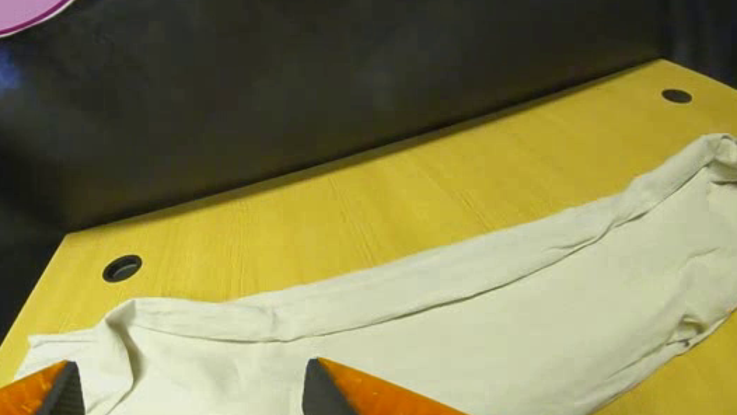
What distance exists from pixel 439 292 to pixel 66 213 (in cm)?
50.6

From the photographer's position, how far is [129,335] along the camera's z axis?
356mm

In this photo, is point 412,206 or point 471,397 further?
point 412,206

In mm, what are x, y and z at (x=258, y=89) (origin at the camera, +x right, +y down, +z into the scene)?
(-124, -159, 499)

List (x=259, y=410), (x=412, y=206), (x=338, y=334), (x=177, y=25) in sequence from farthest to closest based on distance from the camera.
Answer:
(x=412, y=206) > (x=177, y=25) > (x=338, y=334) > (x=259, y=410)

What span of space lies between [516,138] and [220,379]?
0.49 meters

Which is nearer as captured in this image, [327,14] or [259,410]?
[259,410]

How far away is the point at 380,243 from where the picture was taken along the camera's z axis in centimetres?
46.3

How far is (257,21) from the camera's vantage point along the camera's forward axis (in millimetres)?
446

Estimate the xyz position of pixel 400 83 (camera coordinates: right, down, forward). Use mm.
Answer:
(48, -176, 561)

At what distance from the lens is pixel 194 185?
558 millimetres

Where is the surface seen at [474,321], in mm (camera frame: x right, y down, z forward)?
(91, 101, 345)

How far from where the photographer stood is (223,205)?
22.66 inches

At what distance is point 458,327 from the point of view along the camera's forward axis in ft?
1.13

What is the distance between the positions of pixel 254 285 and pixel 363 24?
0.35 m

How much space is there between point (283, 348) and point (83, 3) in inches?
17.29

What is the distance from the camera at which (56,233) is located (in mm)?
539

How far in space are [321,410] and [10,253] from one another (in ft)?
2.03

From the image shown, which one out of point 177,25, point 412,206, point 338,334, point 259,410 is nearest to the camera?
point 259,410

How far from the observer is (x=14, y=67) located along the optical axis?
366mm

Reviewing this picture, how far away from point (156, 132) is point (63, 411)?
1.519 feet

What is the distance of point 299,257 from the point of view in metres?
0.47

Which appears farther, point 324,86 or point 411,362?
point 324,86
